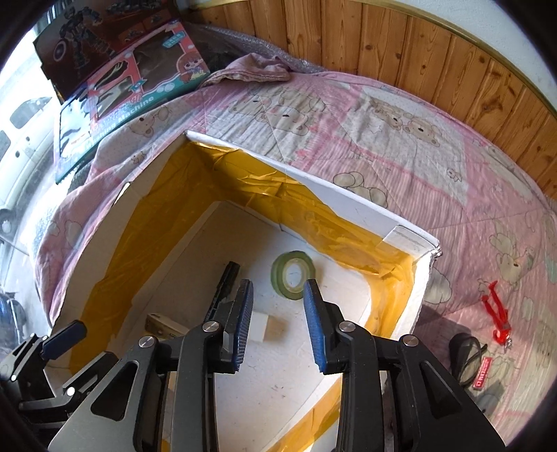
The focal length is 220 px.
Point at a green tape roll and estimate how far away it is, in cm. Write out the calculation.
Position in the image: (292, 269)
Opposite edges: (278, 294), (305, 252)
Size in the image = sqrt((305 - 278)**2 + (294 - 252)**2) = 50 px
Physical size ~ 5.3 cm
Distance from the camera = focal length * physical size / size in the image = 220 * 5.3 / 50 = 23.3 cm
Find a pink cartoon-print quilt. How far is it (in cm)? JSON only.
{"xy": [360, 134], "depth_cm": 31.0}
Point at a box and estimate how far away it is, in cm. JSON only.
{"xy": [209, 203], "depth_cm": 25.8}
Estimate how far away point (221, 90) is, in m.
0.392
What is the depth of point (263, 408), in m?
0.167
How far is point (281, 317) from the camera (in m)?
0.209
